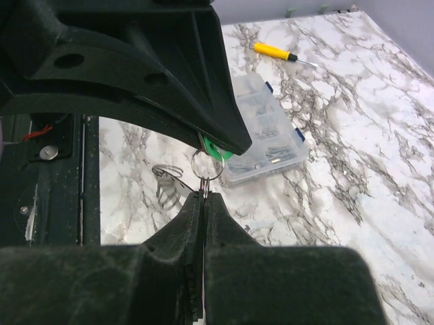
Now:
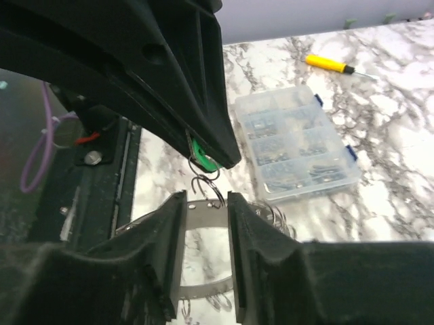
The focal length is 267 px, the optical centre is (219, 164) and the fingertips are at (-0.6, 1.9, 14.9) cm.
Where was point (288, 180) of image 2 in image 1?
[247, 162]
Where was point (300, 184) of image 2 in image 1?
[258, 165]
